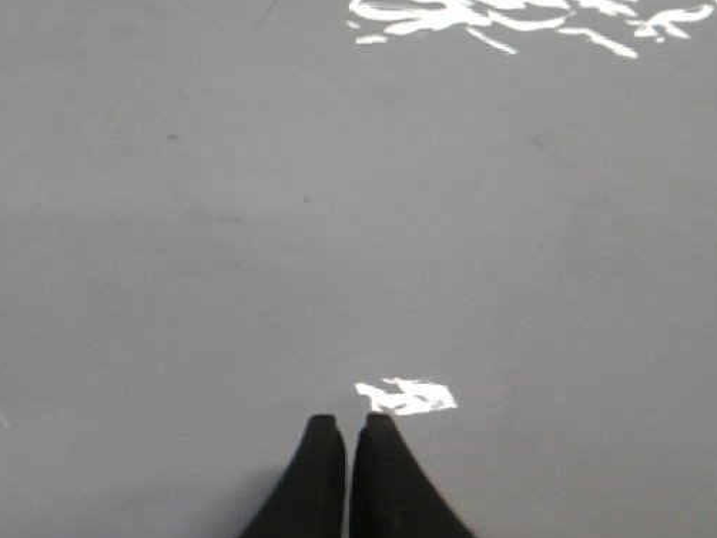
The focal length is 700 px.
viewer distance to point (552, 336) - 0.150m
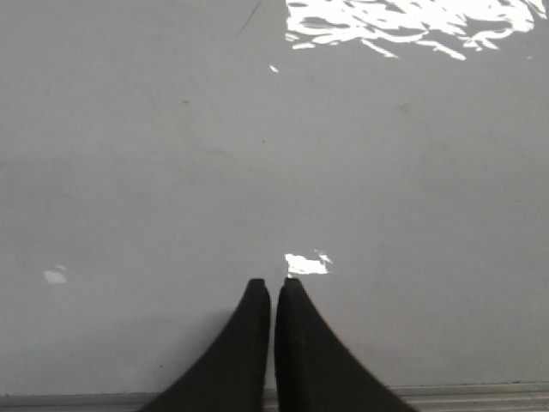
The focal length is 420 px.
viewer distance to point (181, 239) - 0.147m
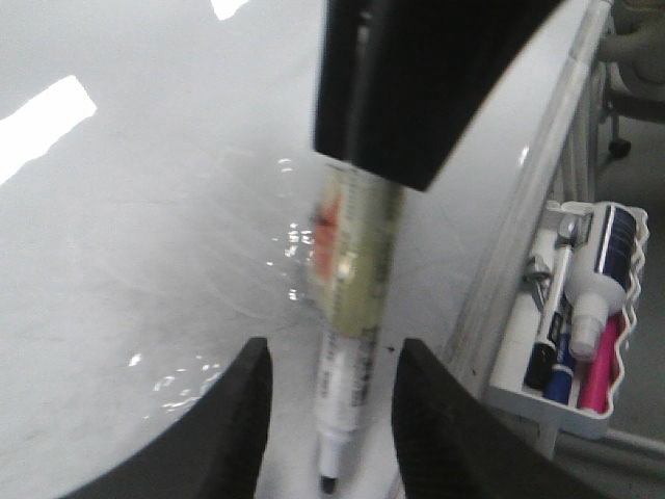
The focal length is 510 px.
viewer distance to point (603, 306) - 0.373m
